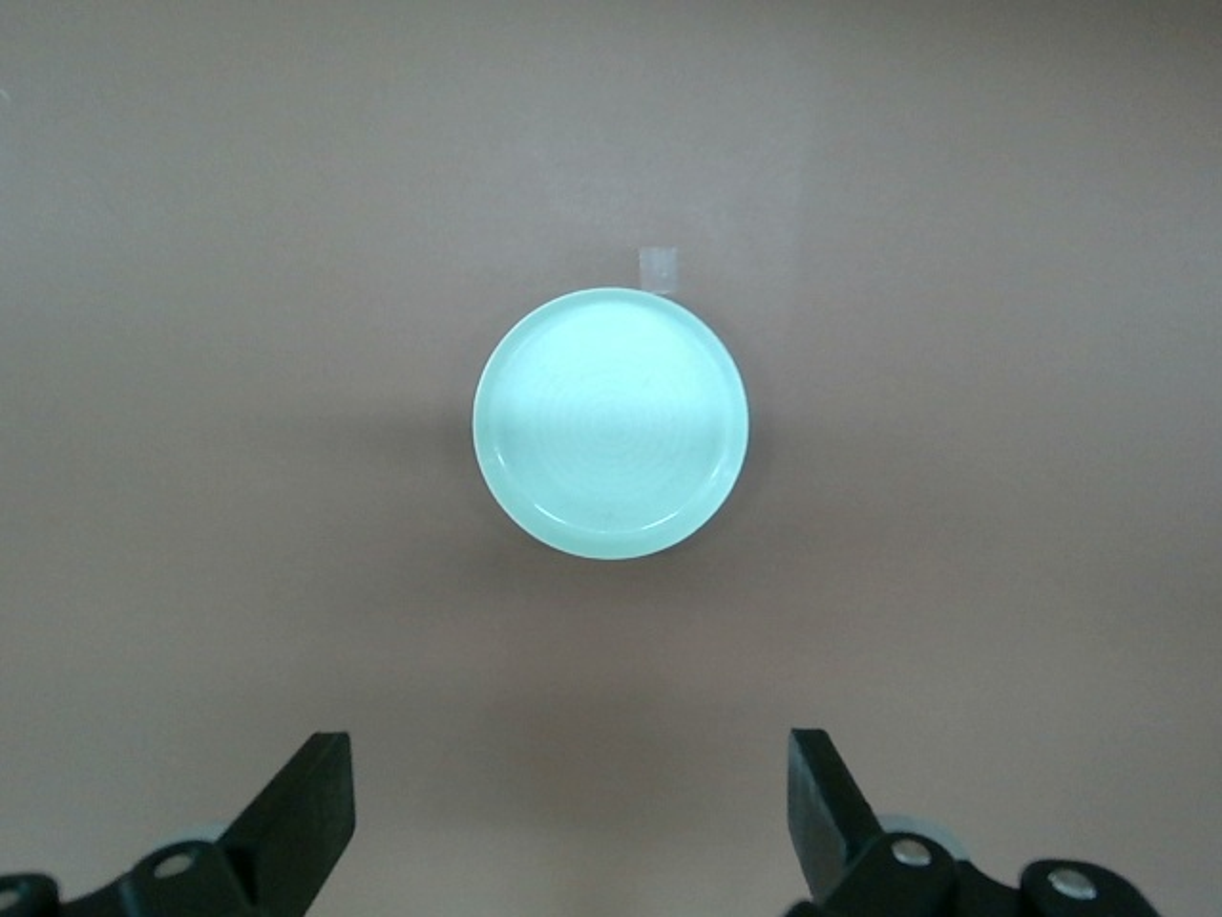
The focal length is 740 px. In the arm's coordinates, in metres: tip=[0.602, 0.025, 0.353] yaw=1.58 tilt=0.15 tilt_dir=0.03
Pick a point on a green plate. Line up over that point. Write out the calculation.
Green plate: at (611, 425)
Going straight down, the gripper lands at: (599, 433)
Offset right in the picture ~ 0.008 m
Offset up in the picture ~ 0.005 m
Picture right, in the arm's axes = (cos(yaw), sin(yaw)) = (cos(1.58), sin(1.58)) = (-0.009, 1.000)
Picture up, in the arm's axes = (-sin(yaw), cos(yaw)) = (-1.000, -0.009)
Move = offset right * picture right + offset up * picture up = 0.008 * (-0.009, 1.000) + 0.005 * (-1.000, -0.009) = (-0.005, 0.008) m
Goal = tip + move = (0.602, 0.025) + (-0.005, 0.008) = (0.597, 0.033) m
Distance to move = sqrt((-0.005)**2 + 0.008**2) = 0.009 m
Lined up before the move (within 0.02 m)? 0.009 < 0.02, so yes
